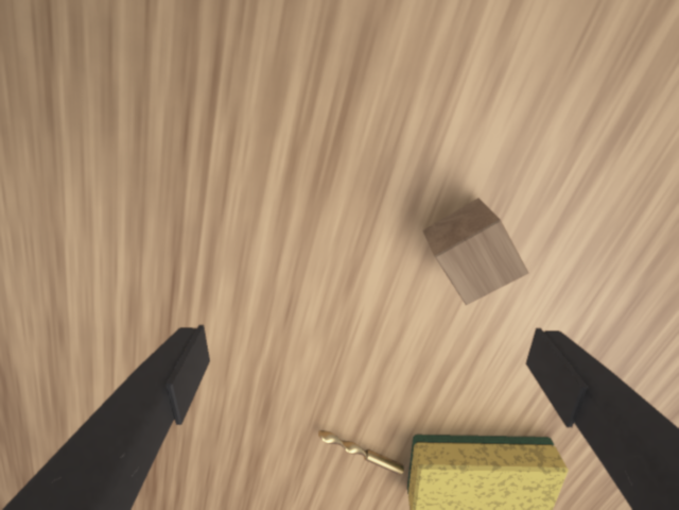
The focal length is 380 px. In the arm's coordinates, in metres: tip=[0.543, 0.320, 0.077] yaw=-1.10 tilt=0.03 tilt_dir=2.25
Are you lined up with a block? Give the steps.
Block: at (474, 251)
Spot straight below the gripper: (361, 228)
Error right in the image ≈ 0.050 m
Error up in the image ≈ 0.004 m
Image right, in the arm's axes = (cos(yaw), sin(yaw)) = (cos(-1.10), sin(-1.10)) = (0.454, -0.891)
Image up, in the arm's axes = (-sin(yaw), cos(yaw)) = (0.891, 0.454)
Move = error right × image right + error up × image up = 0.050 × (0.454, -0.891) + 0.004 × (0.891, 0.454) = (0.026, -0.043) m
Goal = tip + move = (0.543, 0.320) + (0.026, -0.043) = (0.569, 0.277) m
Length of the move = √(0.026² + (-0.043)²) = 0.050 m
Lined up (within 0.02 m)? 0.050 ≥ 0.02, so no
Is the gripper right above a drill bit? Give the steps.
Drill bit: at (366, 454)
Spot straight below the gripper: (361, 228)
Error right in the image ≈ 0.011 m
Error up in the image ≈ -0.170 m
Image right, in the arm's axes = (cos(yaw), sin(yaw)) = (cos(-1.10), sin(-1.10)) = (0.454, -0.891)
Image up, in the arm's axes = (-sin(yaw), cos(yaw)) = (0.891, 0.454)
Move = error right × image right + error up × image up = 0.011 × (0.454, -0.891) + (-0.170) × (0.891, 0.454) = (-0.146, -0.087) m
Goal = tip + move = (0.543, 0.320) + (-0.146, -0.087) = (0.397, 0.233) m
Length of the move = √((-0.146)² + (-0.087)²) = 0.170 m
Lined up (within 0.02 m)? 0.170 ≥ 0.02, so no
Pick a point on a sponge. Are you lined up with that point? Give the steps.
Sponge: at (484, 473)
Spot straight below the gripper: (361, 228)
Error right in the image ≈ 0.086 m
Error up in the image ≈ -0.158 m
Image right, in the arm's axes = (cos(yaw), sin(yaw)) = (cos(-1.10), sin(-1.10)) = (0.454, -0.891)
Image up, in the arm's axes = (-sin(yaw), cos(yaw)) = (0.891, 0.454)
Move = error right × image right + error up × image up = 0.086 × (0.454, -0.891) + (-0.158) × (0.891, 0.454) = (-0.102, -0.148) m
Goal = tip + move = (0.543, 0.320) + (-0.102, -0.148) = (0.441, 0.172) m
Length of the move = √((-0.102)² + (-0.148)²) = 0.180 m
Lined up (within 0.02 m)? 0.180 ≥ 0.02, so no
